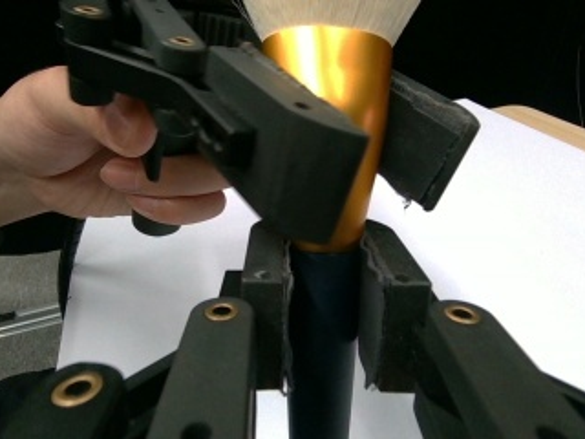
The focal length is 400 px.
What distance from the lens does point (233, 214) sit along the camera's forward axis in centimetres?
35.9

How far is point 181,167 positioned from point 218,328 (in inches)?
4.93

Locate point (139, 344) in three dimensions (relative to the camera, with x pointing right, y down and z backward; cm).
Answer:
(-9.7, 8.0, -24.9)

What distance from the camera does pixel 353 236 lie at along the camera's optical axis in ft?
0.26

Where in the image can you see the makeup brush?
[355,75]

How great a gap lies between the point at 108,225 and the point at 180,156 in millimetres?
222

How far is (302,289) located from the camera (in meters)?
0.08

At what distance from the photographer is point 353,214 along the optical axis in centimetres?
7.8

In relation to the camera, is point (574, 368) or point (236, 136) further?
point (574, 368)

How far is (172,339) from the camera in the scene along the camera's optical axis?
25.1 centimetres

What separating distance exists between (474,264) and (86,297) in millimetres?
284

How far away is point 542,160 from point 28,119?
44.0 centimetres

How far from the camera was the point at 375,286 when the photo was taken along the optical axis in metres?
0.07

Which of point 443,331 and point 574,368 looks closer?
point 443,331

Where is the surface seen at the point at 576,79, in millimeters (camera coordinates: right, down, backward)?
(854, -421, -1215)

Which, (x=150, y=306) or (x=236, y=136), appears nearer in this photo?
(x=236, y=136)

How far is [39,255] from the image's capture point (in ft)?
4.60

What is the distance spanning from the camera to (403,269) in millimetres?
72
